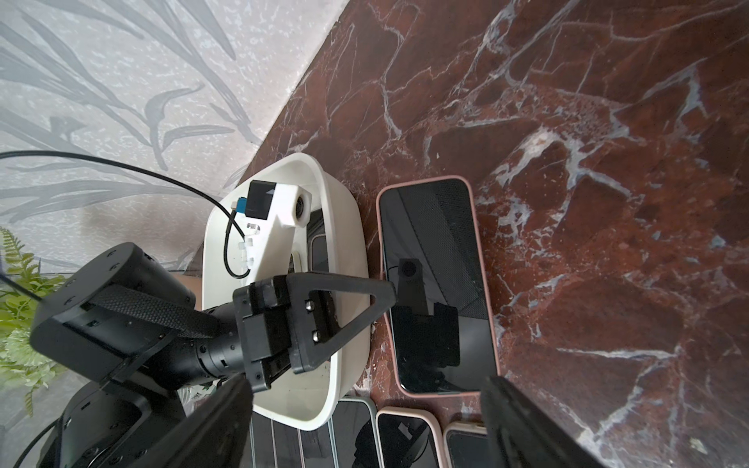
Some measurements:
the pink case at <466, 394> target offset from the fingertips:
Right 7.8 cm, down 10.8 cm and forward 7.1 cm
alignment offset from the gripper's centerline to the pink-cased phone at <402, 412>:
Right 3.6 cm and down 18.6 cm
